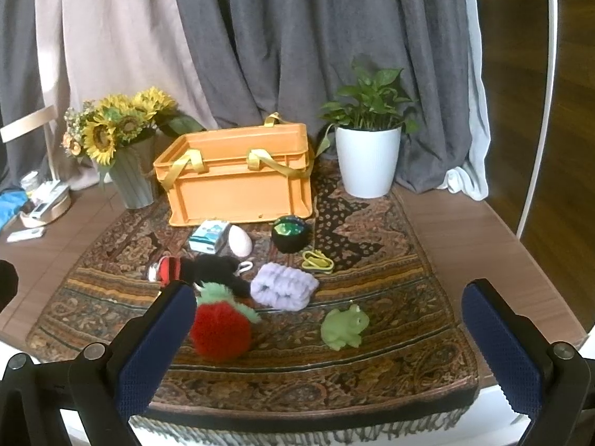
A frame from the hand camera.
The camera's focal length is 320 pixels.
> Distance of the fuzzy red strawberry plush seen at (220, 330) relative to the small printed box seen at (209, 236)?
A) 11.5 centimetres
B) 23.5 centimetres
B)
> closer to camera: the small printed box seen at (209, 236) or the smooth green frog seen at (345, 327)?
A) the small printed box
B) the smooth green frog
B)
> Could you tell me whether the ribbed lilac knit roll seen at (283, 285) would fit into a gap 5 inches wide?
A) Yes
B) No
A)
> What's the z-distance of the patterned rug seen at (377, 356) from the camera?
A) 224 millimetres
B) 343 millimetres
B)
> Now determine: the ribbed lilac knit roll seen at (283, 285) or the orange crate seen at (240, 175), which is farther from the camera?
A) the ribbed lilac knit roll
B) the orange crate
B)
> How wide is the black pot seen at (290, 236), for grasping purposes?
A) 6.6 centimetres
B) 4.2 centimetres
A)
